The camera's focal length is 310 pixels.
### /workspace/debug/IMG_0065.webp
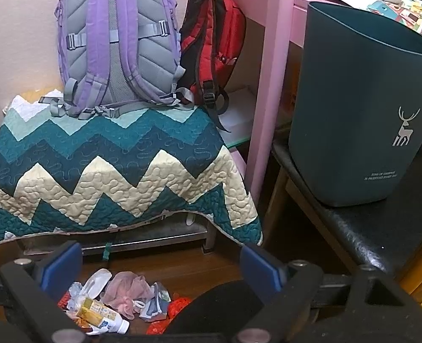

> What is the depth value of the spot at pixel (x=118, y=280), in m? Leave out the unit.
0.738
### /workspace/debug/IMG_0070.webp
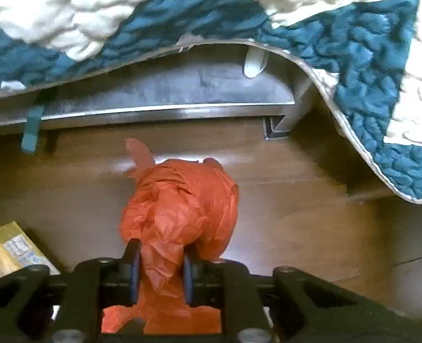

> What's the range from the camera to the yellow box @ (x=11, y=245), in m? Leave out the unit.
0.312
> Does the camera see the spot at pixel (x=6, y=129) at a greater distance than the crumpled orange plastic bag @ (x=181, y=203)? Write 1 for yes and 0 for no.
1
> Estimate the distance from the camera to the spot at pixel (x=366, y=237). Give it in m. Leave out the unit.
0.424
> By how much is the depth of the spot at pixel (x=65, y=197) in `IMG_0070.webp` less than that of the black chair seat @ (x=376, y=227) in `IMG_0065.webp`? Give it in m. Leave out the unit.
0.102
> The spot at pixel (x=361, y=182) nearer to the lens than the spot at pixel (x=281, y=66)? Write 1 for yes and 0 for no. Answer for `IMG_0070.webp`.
0
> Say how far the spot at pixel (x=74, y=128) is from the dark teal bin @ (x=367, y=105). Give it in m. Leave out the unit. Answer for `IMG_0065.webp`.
0.682
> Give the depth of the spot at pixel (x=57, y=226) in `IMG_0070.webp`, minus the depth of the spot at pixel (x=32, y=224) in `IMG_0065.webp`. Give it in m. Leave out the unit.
-0.300
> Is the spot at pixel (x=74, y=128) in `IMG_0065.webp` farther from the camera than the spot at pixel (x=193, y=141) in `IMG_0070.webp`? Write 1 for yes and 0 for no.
1
